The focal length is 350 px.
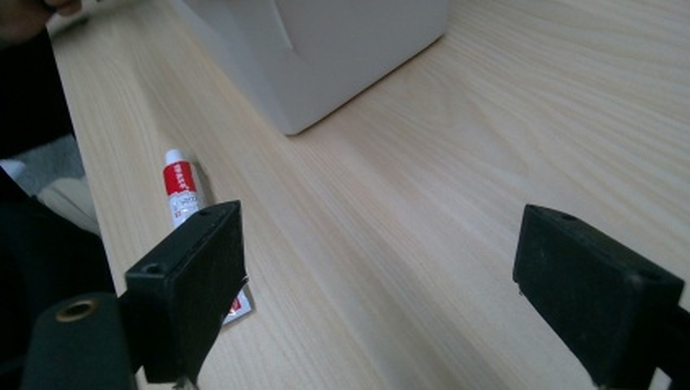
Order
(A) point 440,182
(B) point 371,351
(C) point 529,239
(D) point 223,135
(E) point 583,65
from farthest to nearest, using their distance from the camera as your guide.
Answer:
(D) point 223,135, (E) point 583,65, (A) point 440,182, (B) point 371,351, (C) point 529,239

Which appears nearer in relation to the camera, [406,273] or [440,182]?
[406,273]

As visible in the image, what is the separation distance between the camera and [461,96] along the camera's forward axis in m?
0.240

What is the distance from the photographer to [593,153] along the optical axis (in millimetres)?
196

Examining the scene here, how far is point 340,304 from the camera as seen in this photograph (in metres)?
0.184

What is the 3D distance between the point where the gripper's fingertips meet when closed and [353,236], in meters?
0.092

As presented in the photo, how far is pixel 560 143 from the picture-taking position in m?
0.204

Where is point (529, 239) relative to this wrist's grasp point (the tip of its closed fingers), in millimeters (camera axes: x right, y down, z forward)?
(40, 3, -19)

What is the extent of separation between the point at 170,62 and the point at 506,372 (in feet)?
1.245

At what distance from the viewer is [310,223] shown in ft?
0.703

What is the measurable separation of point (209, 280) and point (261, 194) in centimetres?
16.1

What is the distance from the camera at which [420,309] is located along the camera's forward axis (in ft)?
0.571

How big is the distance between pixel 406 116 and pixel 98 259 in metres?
0.302

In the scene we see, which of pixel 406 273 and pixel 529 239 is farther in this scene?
pixel 406 273

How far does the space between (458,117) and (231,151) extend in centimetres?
16.3

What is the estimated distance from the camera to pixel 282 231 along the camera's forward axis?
0.709 ft

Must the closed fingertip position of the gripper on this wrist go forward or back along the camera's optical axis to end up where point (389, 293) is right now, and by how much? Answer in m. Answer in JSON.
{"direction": "forward", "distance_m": 0.069}

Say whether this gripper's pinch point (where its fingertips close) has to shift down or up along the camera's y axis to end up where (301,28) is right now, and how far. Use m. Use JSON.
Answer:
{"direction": "up", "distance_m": 0.101}

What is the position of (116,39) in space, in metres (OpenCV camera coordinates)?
(-0.264, -0.182, 0.406)

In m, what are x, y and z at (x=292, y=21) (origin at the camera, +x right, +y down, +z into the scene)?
(-0.028, -0.094, 0.189)

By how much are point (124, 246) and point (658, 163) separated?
12.75 inches

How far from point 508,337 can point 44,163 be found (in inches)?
68.30

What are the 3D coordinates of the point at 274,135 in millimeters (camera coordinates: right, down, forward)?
(-51, -45, 261)

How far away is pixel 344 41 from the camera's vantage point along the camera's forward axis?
21.7 cm

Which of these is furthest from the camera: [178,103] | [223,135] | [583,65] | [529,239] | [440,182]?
[178,103]

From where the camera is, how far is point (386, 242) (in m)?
0.197

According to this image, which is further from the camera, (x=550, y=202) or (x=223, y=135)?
(x=223, y=135)
